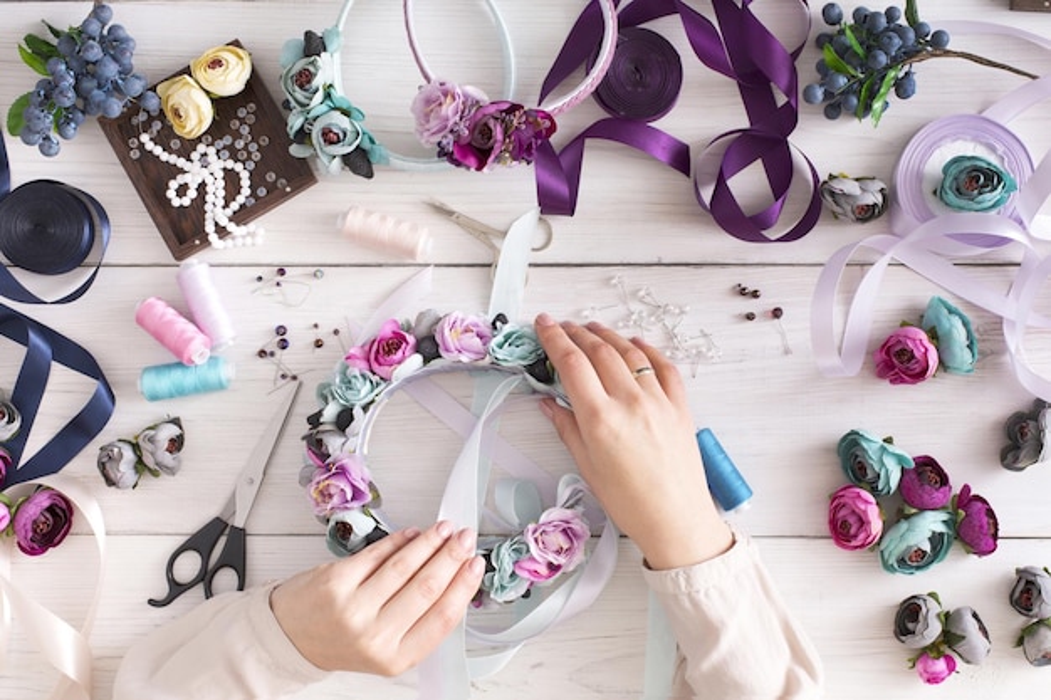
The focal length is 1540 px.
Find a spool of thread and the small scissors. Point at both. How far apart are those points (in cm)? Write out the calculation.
Spool of thread: pixel (185, 378), depth ≈ 105.7 cm
Small scissors: pixel (229, 517), depth ≈ 107.1 cm
Gap in the image plane ≈ 10.1 cm
Depth gap = 107.1 − 105.7 = 1.4 cm
Total distance = √(gap in the image plane² + depth gap²) = √(10.1² + 1.4²) = 10.2 cm
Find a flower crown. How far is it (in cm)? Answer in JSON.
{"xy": [366, 391], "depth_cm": 102.6}
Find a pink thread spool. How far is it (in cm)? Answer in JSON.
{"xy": [385, 234], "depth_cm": 105.9}
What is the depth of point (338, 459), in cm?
102.0
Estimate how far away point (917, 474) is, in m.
1.049
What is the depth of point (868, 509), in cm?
103.2
